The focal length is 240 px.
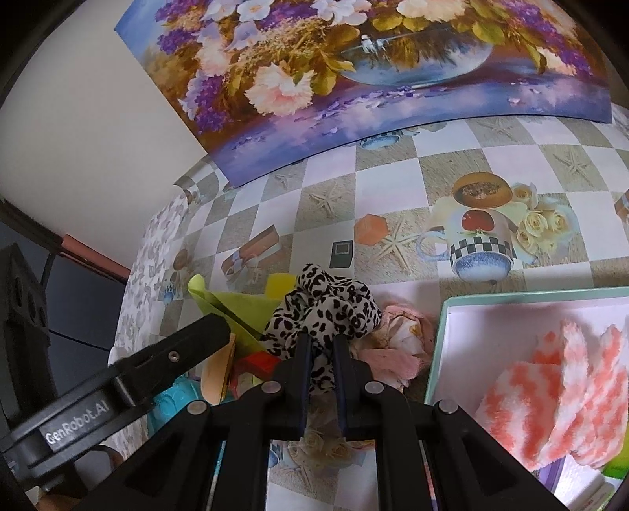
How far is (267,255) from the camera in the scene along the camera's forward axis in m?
0.256

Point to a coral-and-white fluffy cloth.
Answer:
(558, 385)

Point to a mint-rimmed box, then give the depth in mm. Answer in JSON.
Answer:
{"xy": [440, 338], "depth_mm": 122}

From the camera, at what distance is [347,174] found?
0.237 metres

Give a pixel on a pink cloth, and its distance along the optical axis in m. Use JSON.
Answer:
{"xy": [397, 338], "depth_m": 0.142}

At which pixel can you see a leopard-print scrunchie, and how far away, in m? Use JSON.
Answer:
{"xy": [326, 302], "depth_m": 0.124}

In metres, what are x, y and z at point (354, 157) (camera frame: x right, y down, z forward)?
(0.040, -0.133, 0.243)

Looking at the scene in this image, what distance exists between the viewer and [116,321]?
107.4cm

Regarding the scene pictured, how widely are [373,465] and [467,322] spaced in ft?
0.391

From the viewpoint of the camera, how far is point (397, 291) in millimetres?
170

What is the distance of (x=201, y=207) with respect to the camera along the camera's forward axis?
405 millimetres

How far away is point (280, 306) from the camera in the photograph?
0.147 metres

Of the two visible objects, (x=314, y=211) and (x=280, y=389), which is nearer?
(x=280, y=389)

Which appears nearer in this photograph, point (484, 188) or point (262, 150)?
point (484, 188)

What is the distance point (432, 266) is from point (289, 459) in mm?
194

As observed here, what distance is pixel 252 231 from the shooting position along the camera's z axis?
28.4 centimetres

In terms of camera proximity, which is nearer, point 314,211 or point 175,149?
point 314,211

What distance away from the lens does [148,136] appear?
355mm

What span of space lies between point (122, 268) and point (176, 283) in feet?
4.467

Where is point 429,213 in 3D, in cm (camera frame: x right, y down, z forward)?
(8.9, -5.2, 17.7)
